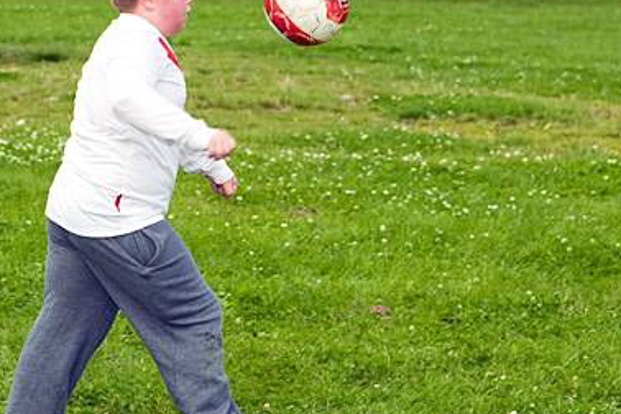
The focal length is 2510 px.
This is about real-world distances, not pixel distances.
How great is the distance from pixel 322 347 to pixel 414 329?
2.01 feet

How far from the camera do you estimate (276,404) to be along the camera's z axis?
9865mm

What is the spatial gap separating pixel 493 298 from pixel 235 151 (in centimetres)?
518

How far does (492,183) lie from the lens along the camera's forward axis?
15643mm

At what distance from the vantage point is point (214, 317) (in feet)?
28.3

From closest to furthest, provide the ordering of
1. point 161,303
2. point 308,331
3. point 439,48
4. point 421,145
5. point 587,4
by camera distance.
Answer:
point 161,303
point 308,331
point 421,145
point 439,48
point 587,4

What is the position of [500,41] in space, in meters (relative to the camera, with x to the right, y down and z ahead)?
(1.91, -1.66, 25.18)

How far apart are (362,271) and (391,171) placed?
11.4ft

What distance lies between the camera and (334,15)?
10.5 m

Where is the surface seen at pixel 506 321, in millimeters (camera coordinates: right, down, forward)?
(899, 523, 11497)

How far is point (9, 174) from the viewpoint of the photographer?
15.5 metres

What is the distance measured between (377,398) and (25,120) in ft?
30.6

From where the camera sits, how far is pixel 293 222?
14004 mm

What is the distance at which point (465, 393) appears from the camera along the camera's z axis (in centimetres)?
1007

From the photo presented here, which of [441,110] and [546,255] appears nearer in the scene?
[546,255]

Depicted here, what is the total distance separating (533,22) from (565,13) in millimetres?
1333

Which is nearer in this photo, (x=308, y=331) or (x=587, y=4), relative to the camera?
(x=308, y=331)

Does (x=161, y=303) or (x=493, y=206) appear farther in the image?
(x=493, y=206)

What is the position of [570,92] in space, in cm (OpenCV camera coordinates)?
(217, -95, 2085)

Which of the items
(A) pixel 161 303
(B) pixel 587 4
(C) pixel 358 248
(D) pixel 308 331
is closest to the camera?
(A) pixel 161 303

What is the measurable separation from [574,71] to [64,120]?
5.41 m

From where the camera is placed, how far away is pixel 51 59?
23538mm

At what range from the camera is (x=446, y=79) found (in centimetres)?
2176
